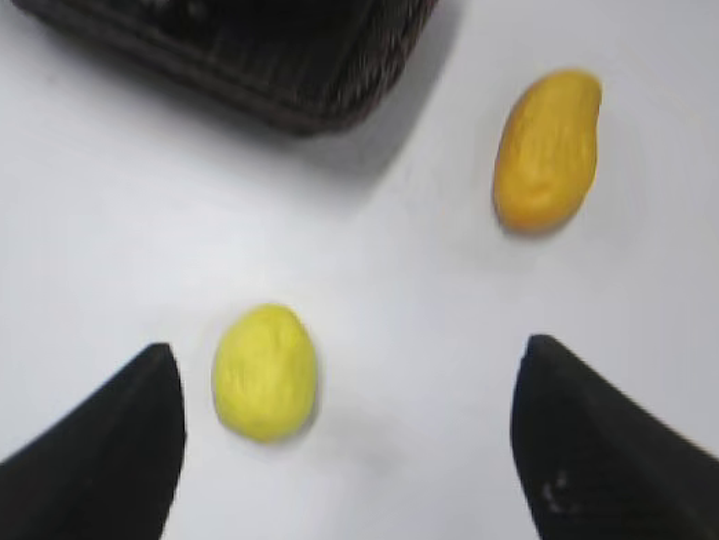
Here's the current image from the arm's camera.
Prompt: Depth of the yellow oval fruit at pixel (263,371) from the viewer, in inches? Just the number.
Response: 15.0

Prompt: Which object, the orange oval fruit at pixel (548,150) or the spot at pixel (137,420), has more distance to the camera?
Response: orange oval fruit at pixel (548,150)

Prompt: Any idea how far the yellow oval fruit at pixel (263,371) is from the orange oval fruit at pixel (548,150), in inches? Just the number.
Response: 8.7

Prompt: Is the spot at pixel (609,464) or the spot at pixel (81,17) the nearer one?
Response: spot at pixel (609,464)

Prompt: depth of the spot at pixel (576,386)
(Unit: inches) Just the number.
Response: 3.9

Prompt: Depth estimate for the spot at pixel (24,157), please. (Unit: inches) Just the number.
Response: 17.9

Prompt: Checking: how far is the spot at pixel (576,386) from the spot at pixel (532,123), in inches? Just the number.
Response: 14.3

